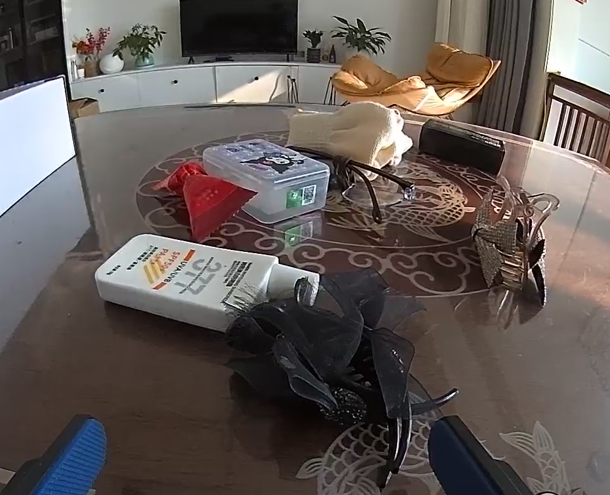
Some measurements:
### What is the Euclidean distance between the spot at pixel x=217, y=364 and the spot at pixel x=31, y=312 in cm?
11.7

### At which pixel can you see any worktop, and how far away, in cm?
x=588, y=325, 20.5 cm

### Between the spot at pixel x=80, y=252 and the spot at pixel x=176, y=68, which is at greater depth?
spot at pixel x=176, y=68

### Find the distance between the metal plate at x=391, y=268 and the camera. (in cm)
Metal plate not found.

